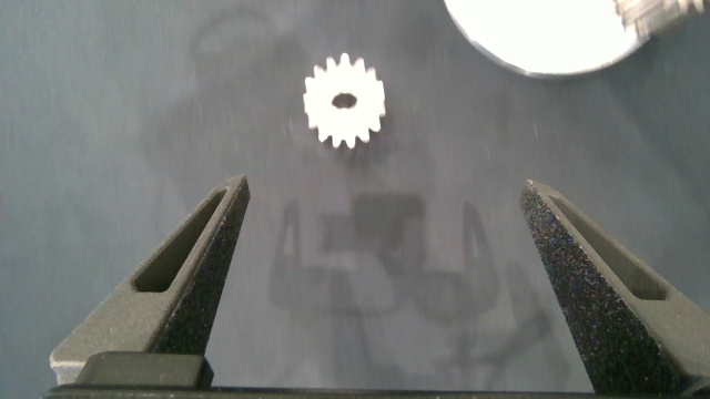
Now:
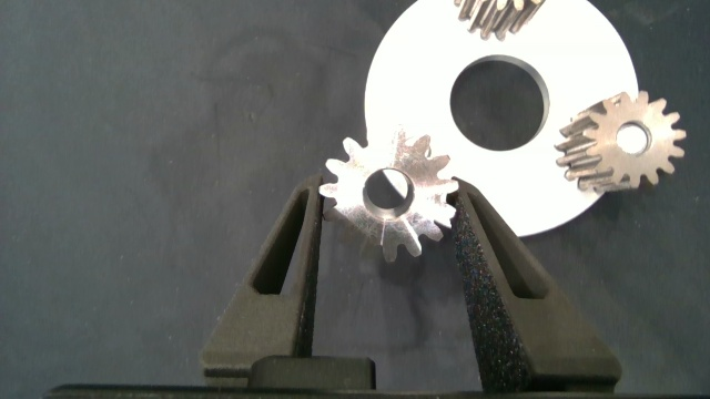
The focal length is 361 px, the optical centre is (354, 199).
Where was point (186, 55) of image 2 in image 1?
out of view
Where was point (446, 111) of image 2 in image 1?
out of view
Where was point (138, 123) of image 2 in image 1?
out of view
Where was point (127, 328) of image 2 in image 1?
[189, 132]
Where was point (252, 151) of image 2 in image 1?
out of view
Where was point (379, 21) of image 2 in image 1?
out of view
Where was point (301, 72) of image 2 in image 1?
out of view
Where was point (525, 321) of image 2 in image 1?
on the gripper
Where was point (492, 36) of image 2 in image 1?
out of view
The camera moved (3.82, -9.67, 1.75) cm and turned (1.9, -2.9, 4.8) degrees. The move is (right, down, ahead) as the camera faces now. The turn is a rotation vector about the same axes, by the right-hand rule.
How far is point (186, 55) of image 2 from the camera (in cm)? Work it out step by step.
Match in image 1: out of view, so can't triangulate
Depth by eye ≈ 20.4 cm
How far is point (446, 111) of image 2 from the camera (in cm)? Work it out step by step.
Match in image 1: out of view, so can't triangulate
Depth by eye ≈ 19.0 cm
